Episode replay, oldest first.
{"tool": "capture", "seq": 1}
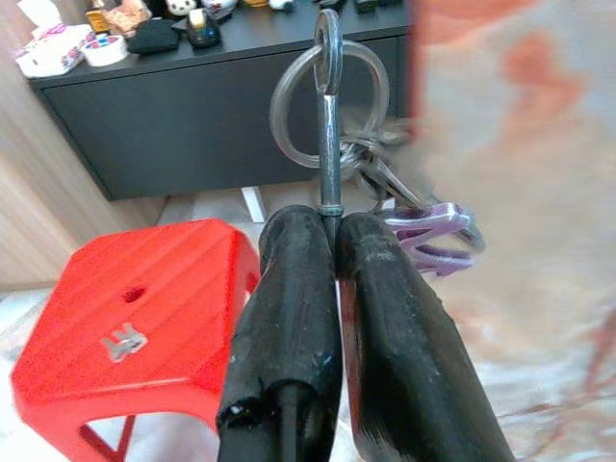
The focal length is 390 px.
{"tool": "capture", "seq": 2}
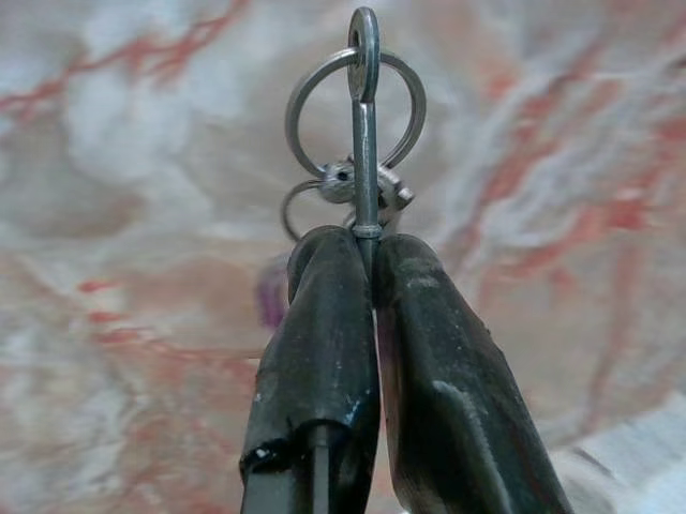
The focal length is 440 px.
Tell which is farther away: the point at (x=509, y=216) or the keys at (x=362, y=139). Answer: point at (x=509, y=216)
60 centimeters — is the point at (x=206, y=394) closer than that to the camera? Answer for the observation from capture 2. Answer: yes
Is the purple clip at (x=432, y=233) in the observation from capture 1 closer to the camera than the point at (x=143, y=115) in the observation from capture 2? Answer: yes
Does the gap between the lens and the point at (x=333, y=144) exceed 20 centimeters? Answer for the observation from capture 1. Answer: no
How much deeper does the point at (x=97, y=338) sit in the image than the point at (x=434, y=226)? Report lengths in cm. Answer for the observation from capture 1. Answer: 33.6
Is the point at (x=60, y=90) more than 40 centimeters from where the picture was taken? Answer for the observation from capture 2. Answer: no
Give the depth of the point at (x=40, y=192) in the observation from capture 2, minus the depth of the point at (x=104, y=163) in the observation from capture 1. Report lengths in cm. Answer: -75.4
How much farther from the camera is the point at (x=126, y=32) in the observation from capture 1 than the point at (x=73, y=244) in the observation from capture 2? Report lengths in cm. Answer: 70.8
